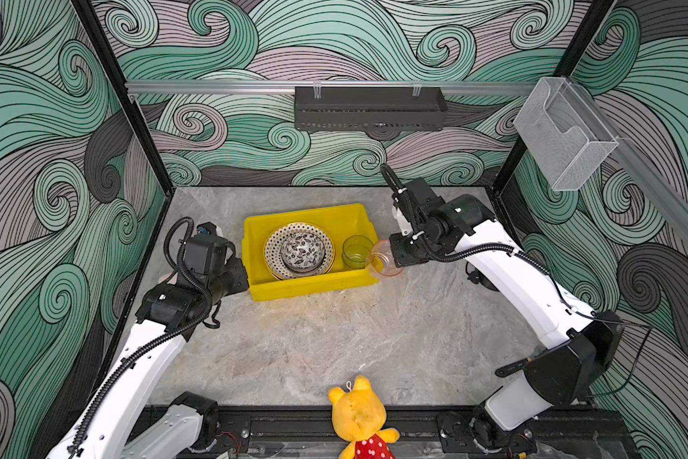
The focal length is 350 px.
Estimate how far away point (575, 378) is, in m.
0.418
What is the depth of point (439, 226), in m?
0.527
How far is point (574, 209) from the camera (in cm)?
91.5
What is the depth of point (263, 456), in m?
0.729
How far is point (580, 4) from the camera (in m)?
0.818
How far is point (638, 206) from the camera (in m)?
0.734
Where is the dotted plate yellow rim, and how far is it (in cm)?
(294, 250), 95.9 cm
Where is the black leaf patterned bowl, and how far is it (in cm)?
(302, 252), 96.1 cm
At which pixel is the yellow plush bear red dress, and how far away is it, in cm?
(359, 415), 70.3 cm
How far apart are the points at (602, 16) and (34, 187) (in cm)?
130.3
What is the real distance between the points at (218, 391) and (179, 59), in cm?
85.2
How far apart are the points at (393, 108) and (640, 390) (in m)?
0.851
